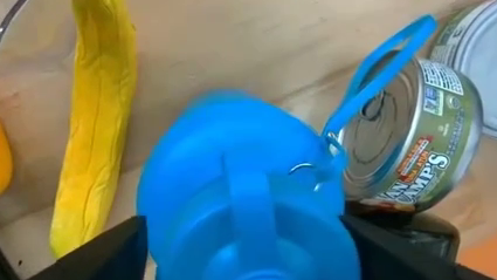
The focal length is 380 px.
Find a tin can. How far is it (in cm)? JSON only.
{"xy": [409, 140], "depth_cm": 17.2}
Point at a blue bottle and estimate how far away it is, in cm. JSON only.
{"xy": [241, 193], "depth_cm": 7.5}
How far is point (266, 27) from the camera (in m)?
0.239
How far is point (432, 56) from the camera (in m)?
0.235
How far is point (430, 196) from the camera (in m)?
0.184
